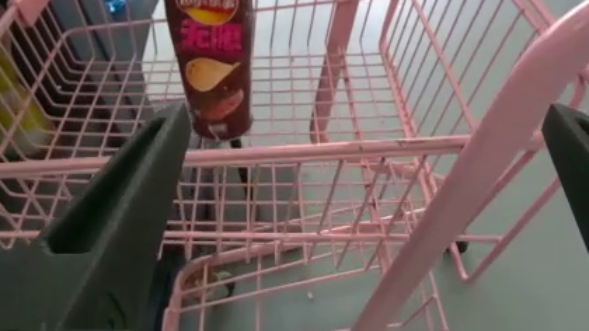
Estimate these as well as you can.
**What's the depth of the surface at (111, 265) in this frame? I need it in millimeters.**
Maybe 84 millimeters.

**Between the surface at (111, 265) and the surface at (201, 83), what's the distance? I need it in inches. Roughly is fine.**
That's roughly 14 inches.

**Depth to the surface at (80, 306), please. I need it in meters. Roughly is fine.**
0.07 meters from the camera.

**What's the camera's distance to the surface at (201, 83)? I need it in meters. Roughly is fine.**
Around 0.42 meters.

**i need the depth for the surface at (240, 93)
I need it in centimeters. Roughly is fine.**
44 centimeters, roughly.

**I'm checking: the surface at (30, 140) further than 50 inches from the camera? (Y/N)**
N

